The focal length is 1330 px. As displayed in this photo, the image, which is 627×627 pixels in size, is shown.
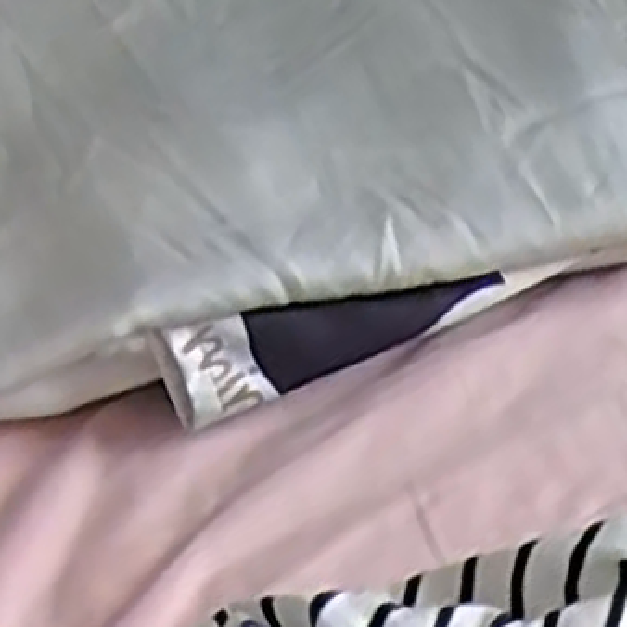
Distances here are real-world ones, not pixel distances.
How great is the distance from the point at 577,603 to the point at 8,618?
7.71 inches

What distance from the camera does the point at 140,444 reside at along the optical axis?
0.529 metres

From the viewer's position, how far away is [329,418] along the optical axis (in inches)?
21.64

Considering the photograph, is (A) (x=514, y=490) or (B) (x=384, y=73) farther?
(B) (x=384, y=73)

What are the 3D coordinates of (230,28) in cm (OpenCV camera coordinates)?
(-3.9, -13.5, 65.6)

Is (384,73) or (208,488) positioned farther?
(384,73)

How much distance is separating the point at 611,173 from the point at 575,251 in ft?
0.141

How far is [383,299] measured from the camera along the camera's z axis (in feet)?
1.843

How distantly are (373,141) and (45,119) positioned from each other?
0.470 ft

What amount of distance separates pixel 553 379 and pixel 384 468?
0.100m

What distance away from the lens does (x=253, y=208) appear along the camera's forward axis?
0.546 meters

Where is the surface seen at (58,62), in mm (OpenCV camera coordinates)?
(-115, -113, 621)

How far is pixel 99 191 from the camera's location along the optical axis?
0.540 m

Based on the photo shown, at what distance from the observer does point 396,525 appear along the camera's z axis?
0.509 meters

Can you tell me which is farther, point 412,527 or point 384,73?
point 384,73

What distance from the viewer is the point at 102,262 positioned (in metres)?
0.519

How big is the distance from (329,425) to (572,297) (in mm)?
151

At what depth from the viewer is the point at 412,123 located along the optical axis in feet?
2.030

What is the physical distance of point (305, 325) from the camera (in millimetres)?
546

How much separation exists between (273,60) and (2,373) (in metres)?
0.226

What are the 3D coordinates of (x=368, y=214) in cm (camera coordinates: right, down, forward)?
(2.3, -4.2, 57.0)
